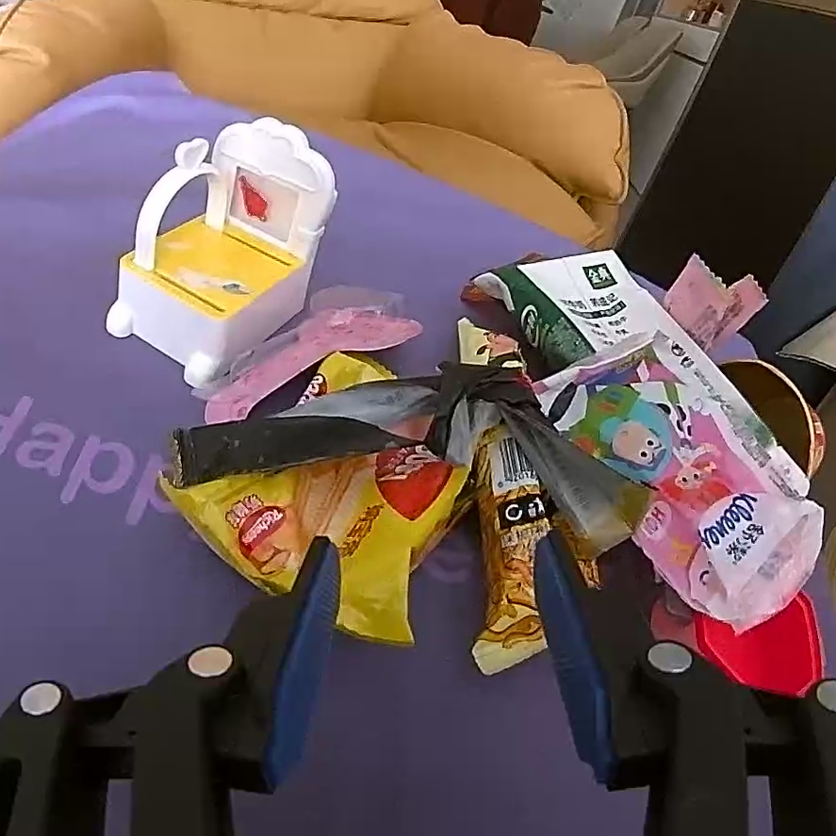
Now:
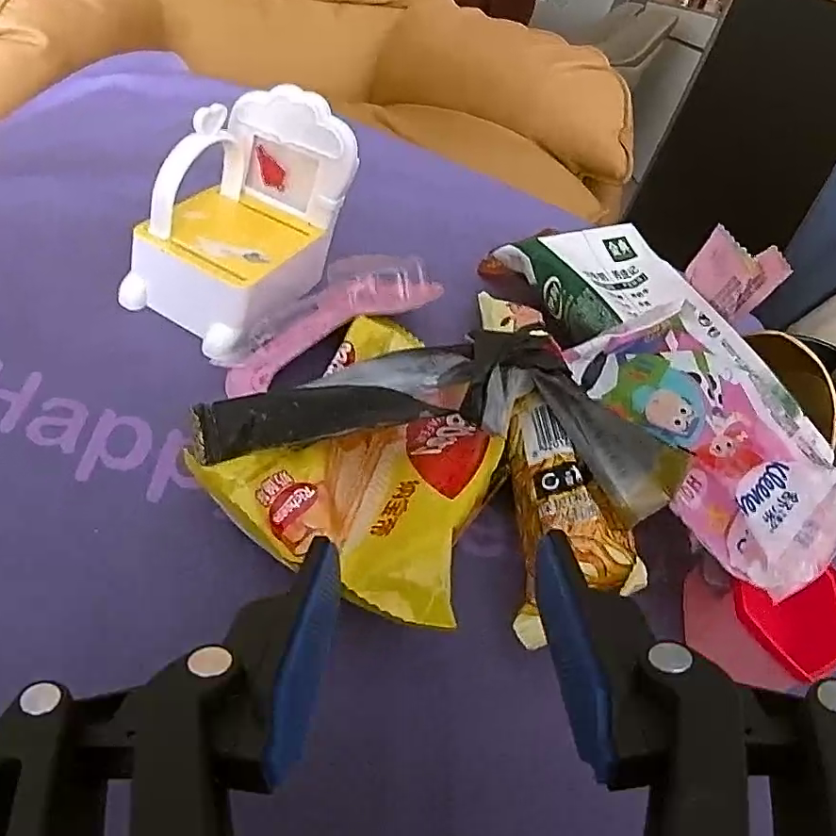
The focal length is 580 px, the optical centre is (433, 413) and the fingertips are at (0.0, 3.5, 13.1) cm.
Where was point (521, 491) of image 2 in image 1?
[486, 520]
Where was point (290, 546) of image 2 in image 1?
[258, 565]
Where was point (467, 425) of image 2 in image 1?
[433, 455]
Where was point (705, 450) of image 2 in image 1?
[670, 482]
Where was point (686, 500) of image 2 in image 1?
[648, 533]
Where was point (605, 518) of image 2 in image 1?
[573, 546]
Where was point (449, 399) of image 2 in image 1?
[415, 430]
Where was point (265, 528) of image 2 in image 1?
[234, 548]
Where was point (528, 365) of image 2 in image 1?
[495, 397]
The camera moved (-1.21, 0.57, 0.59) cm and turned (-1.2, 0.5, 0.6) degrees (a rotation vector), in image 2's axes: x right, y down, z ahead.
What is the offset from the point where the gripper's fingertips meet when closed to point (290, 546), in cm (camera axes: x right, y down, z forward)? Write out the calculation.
Match in image 1: (258, 565)
Lens distortion: too large to triangulate
Depth ≈ 14.2 cm
Right of the camera ≈ -3.6 cm
Down from the camera ≈ 3.4 cm
From the fingertips = (right, down, depth) - fingertips = (-3.6, 3.4, 14.2) - (0.0, 3.5, 13.1) = (-3.6, -0.1, 1.1) cm
Would the fingertips close on that exact spot? maybe
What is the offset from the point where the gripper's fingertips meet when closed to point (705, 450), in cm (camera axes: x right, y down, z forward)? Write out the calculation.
Match in image 1: (670, 482)
Lens distortion: too large to triangulate
Depth ≈ 17.5 cm
Right of the camera ≈ 8.9 cm
Down from the camera ≈ 1.2 cm
From the fingertips = (right, down, depth) - fingertips = (8.9, 1.2, 17.5) - (0.0, 3.5, 13.1) = (8.9, -2.3, 4.4) cm
Would the fingertips close on that exact spot? no
